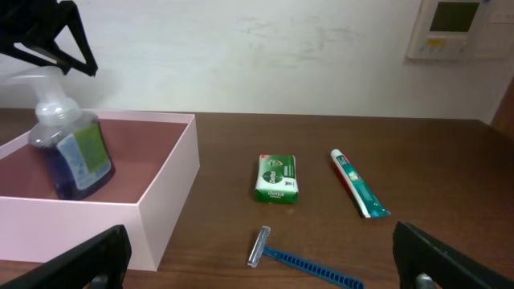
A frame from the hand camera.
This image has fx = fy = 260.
Would denying that the toothpaste tube seen at (370, 205) is to the right of the green soap pack seen at (277, 185) be a mistake?
Answer: yes
To bring the toothpaste tube seen at (370, 205) toward the green soap pack seen at (277, 185), should the gripper drag it rightward in the image?
Answer: no
Which of the blue razor seen at (303, 265) or the toothpaste tube seen at (370, 205) survives longer if the picture is cropped downward from its top?
Answer: the blue razor
